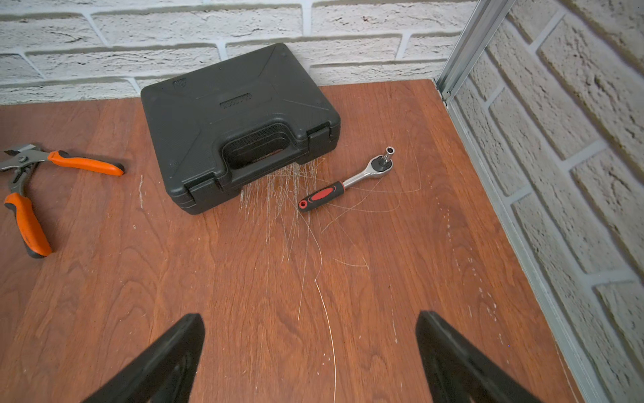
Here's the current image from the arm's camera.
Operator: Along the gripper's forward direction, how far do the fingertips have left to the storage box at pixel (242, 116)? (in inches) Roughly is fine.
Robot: 10in.
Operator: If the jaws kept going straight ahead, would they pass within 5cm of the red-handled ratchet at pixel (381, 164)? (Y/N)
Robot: N.
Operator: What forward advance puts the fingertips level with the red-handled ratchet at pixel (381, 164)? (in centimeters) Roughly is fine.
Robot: 25cm.
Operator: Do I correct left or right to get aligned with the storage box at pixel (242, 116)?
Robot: Left.
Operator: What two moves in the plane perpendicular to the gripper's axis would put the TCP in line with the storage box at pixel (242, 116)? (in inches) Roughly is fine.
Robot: 4in to the left / 2in up.
